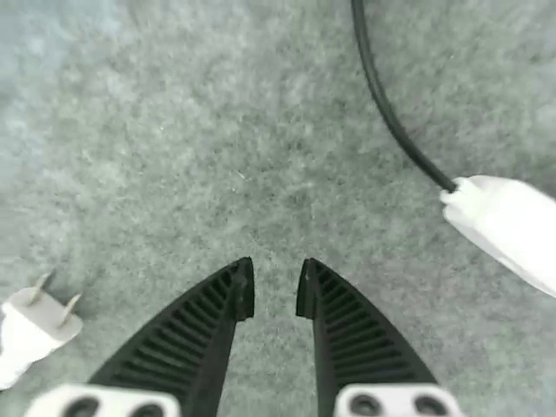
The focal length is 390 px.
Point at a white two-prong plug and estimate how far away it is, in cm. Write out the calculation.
Location: (39, 325)
Opposite edges: (7, 300), (49, 353)
Apparent size = √((49 - 7)² + (353 - 300)²) = 68 px
Real size ≈ 2.3 cm
Depth = focal length · real size / apparent size = 390 · 2.3 / 68 = 13.2 cm
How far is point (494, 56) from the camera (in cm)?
13.4
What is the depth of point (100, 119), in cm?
13.3
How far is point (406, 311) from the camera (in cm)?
15.0
